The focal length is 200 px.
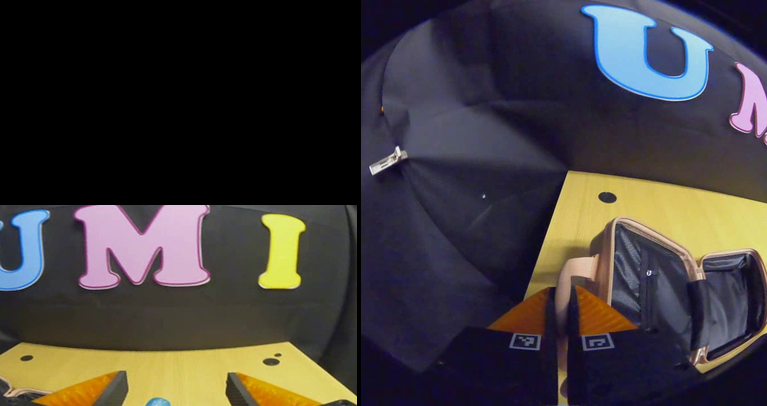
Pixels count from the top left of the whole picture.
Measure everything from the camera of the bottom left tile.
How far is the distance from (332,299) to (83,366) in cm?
100.1

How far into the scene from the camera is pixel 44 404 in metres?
0.073

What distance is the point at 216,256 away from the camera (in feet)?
1.812

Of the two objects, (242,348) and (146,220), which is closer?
(146,220)

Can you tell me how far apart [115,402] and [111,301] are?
51.0 centimetres

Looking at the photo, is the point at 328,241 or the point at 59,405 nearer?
the point at 59,405

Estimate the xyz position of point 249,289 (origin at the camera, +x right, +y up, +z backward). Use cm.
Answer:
(22.6, 5.7, -59.7)

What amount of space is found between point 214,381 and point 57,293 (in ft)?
1.920

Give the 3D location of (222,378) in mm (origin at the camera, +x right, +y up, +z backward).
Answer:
(128, -239, -526)

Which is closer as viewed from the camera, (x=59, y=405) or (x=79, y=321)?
(x=59, y=405)

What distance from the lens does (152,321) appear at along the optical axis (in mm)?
620

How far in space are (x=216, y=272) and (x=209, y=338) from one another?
24.8 cm

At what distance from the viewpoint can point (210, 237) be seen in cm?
53.0

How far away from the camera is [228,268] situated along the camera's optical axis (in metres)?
0.568

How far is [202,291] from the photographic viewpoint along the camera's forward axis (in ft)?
1.939

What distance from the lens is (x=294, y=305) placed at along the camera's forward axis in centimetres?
62.8

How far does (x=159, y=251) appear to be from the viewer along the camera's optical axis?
53.4cm
